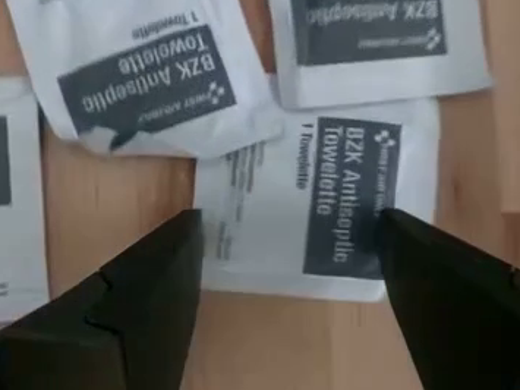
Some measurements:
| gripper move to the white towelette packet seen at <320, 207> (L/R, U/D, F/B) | 6 millimetres right, then 2 millimetres up, then 5 millimetres forward |
